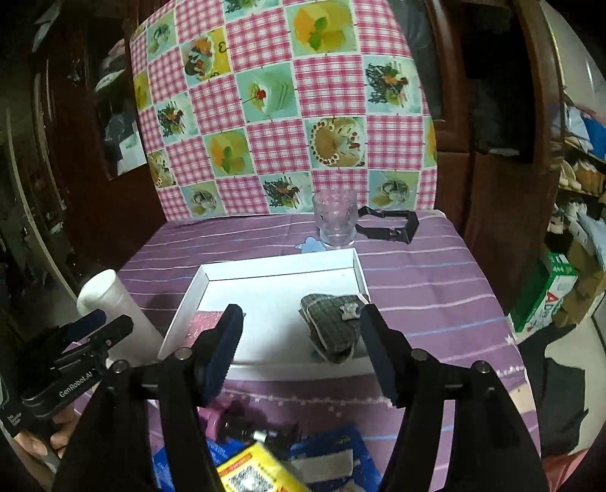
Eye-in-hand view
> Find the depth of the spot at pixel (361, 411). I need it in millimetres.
188 millimetres
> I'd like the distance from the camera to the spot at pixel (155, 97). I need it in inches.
16 inches
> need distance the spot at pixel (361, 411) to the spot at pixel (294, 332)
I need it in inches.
5 inches
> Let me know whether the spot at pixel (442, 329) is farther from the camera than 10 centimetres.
yes
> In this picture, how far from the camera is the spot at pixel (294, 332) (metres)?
0.29 metres
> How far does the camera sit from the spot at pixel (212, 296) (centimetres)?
37 centimetres
